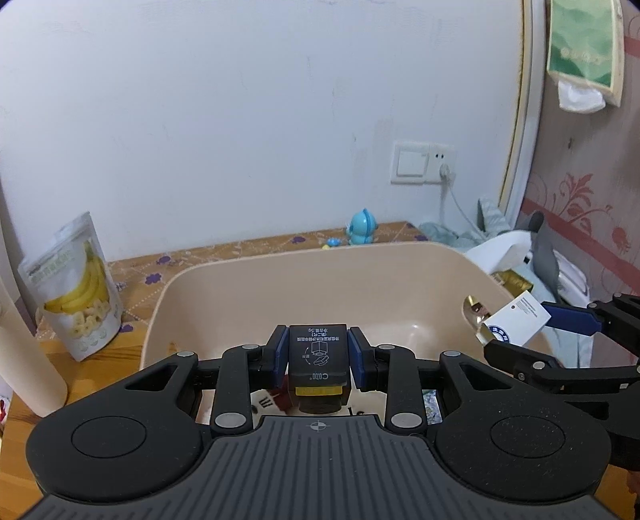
What's the camera's distance to point (515, 247) (meters)? Roughly is fine.
Answer: Approximately 0.33 meters
Compute the depth of point (405, 438) in camera coordinates. [meters] Roughly is fine.
Answer: Approximately 0.05 meters
Taking point (307, 396) as the closer one, how much farther is point (512, 244) (meters)? Roughly is fine.
Answer: Approximately 0.19 meters
how much further back is point (91, 237) compared to point (296, 509)
[meters] Roughly is fine.
Answer: Approximately 0.26 meters
Point (91, 237) from point (512, 244), distance (meters)? Roughly is fine.
Answer: Approximately 0.53 meters
Distance, point (405, 438) to point (515, 247) (meters)? Roughly is fine.
Answer: Approximately 0.36 meters
Estimate the camera's range to point (513, 366). [meters] Roughly is fine.
Answer: Approximately 0.14 meters
What distance separates point (296, 509) from point (513, 366) (meters)? Roughly is fine.
Answer: Approximately 0.15 meters
